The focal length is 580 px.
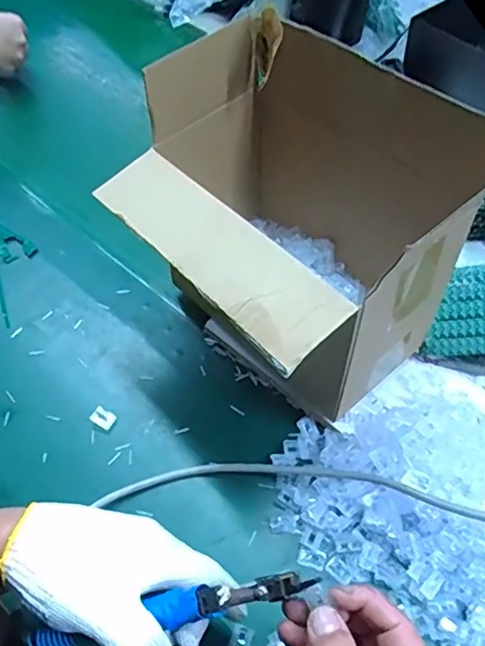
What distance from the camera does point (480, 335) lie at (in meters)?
0.55

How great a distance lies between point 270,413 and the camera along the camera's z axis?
540 mm

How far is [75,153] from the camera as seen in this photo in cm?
77.9

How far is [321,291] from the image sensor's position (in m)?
0.39

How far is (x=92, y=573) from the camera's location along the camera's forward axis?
0.34m

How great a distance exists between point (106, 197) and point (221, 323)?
0.18 m

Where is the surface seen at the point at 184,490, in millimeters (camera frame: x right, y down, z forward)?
(-50, 144, 492)

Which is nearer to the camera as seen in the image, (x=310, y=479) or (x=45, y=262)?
(x=310, y=479)

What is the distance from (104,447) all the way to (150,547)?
16.0cm

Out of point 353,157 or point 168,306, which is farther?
point 168,306

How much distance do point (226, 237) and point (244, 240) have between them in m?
0.01

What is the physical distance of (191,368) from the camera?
0.56 meters

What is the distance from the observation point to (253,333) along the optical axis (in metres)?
0.39

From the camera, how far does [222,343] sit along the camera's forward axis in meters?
0.58

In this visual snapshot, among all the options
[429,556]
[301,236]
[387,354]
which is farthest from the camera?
[301,236]

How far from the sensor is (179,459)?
1.677ft

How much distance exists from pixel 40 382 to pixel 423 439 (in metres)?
0.35

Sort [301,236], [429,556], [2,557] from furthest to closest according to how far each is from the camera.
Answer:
[301,236] > [429,556] > [2,557]

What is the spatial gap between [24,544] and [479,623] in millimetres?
330

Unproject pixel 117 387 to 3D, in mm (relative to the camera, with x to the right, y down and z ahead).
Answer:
(-119, 62, 548)

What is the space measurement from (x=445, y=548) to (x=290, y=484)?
0.423ft

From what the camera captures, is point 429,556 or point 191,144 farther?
point 191,144

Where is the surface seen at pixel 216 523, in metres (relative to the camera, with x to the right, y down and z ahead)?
(-0.022, 0.169, 0.480)
